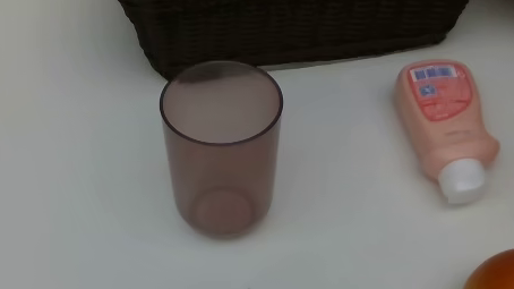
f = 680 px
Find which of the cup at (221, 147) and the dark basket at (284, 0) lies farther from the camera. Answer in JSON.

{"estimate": "dark basket"}

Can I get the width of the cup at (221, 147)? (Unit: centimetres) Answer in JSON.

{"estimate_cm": 6.2}

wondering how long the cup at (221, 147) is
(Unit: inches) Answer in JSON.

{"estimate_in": 4.2}

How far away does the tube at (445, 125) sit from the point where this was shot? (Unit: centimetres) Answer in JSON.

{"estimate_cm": 44.3}

